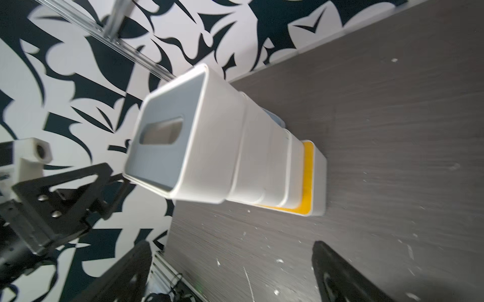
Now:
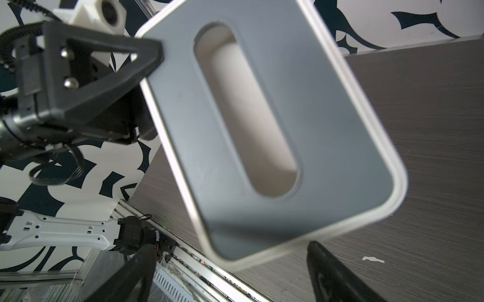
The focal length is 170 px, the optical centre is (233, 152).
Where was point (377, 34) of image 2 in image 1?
out of view
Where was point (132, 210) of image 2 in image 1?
[168, 265]
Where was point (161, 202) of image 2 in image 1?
[191, 258]
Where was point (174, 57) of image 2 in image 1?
moved
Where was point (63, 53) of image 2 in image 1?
moved
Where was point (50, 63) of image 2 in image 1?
moved
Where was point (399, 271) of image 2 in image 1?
out of view
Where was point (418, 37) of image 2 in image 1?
out of view
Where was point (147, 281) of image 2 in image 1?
on the gripper
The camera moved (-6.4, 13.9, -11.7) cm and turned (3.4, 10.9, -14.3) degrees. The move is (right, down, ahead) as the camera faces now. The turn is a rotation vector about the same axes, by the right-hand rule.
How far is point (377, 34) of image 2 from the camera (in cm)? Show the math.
Match in image 1: out of view, so can't triangulate
Depth ≈ 52.4 cm
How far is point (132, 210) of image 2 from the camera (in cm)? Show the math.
Match in image 1: (168, 265)
Lens distortion: small, but non-square pixels can throw off triangulation
Depth ≈ 68.3 cm
